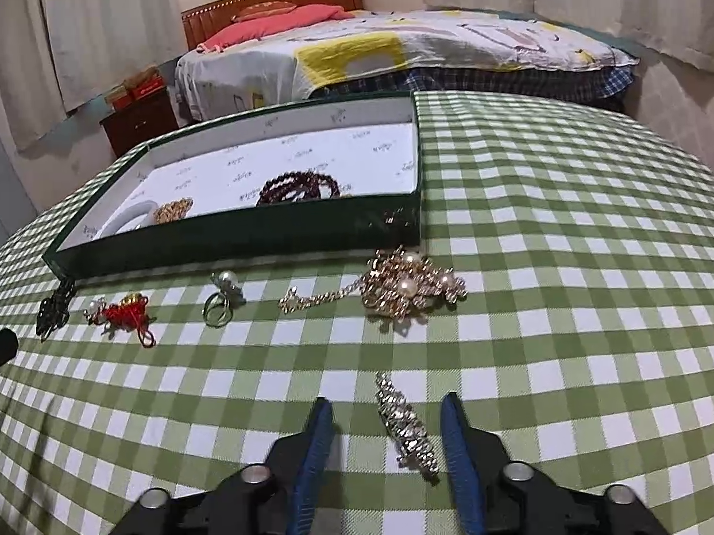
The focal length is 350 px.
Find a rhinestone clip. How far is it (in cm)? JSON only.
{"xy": [406, 431], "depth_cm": 12.5}
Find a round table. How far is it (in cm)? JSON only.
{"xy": [613, 337], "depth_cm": 14.4}
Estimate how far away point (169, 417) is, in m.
0.137
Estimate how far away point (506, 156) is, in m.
0.261
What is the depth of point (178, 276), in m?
0.200
